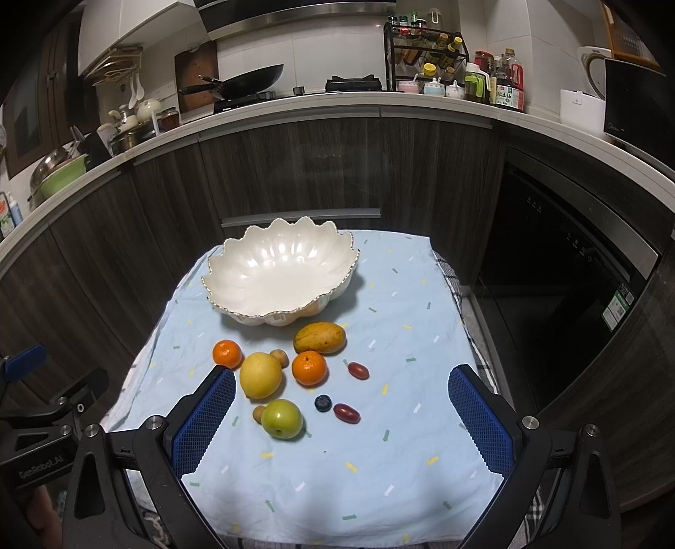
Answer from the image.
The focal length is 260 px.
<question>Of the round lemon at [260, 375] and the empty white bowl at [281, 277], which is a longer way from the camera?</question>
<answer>The empty white bowl</answer>
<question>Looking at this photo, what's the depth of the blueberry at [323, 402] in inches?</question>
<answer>11.8 in</answer>
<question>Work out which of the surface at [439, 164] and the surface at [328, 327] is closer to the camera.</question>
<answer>The surface at [328, 327]</answer>
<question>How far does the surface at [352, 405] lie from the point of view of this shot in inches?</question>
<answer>12.0 in</answer>
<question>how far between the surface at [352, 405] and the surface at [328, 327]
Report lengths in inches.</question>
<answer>4.5 in</answer>
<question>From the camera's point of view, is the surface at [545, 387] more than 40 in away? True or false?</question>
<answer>False</answer>
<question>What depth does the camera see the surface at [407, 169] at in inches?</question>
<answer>28.6 in</answer>
